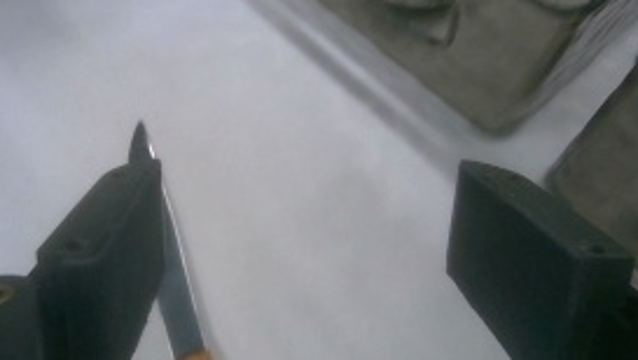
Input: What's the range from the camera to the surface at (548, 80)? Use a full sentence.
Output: Measured from the camera, the surface at (548, 80) is 186 mm away.
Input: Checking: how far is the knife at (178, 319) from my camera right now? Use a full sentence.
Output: In this image, the depth of the knife at (178, 319) is roughly 189 mm.
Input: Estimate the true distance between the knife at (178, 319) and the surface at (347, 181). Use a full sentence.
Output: The segment joining the knife at (178, 319) and the surface at (347, 181) has a length of 86 mm.
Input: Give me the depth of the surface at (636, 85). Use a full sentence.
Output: The distance between the lens and the surface at (636, 85) is 143 mm.
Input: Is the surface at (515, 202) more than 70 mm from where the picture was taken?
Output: yes
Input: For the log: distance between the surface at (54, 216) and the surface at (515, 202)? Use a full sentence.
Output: As the crow flies, the surface at (54, 216) to the surface at (515, 202) is 192 mm.
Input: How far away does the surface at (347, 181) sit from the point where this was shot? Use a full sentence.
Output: Along the camera's viewing axis, the surface at (347, 181) is 213 mm out.
